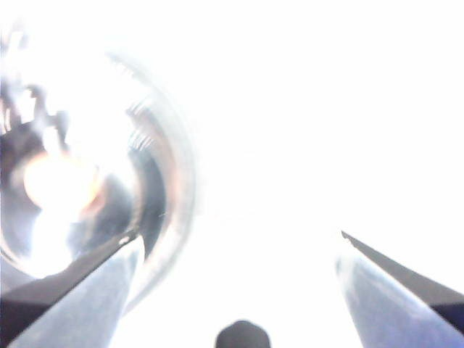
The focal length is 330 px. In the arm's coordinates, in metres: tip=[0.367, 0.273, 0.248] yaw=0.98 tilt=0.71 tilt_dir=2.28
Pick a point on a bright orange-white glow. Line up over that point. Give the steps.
Bright orange-white glow: pixel (54, 182)
Going straight down, the gripper lands at: (187, 259)
Error right in the picture ≈ -0.136 m
Error up in the picture ≈ 0.071 m
Picture right, in the arm's axes = (cos(yaw), sin(yaw)) = (cos(0.98), sin(0.98)) = (0.557, 0.830)
Picture up, in the arm's axes = (-sin(yaw), cos(yaw)) = (-0.830, 0.557)
Move = error right * picture right + error up * picture up = -0.136 * (0.557, 0.830) + 0.071 * (-0.830, 0.557) = (-0.135, -0.073) m
Target = tip + move = (0.367, 0.273) + (-0.135, -0.073) = (0.232, 0.200) m
Length of the move = sqrt((-0.135)^2 + (-0.073)^2) = 0.153 m
Lined up to begin with (within 0.02 m)? 0.153 >= 0.02, so no
